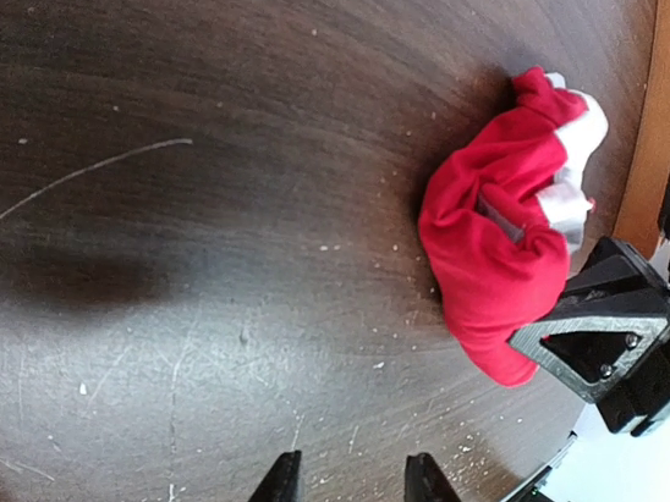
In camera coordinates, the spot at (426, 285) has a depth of 0.179 m.
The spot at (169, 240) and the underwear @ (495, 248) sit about 0.104 m from each other.
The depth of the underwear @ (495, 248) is 0.134 m.
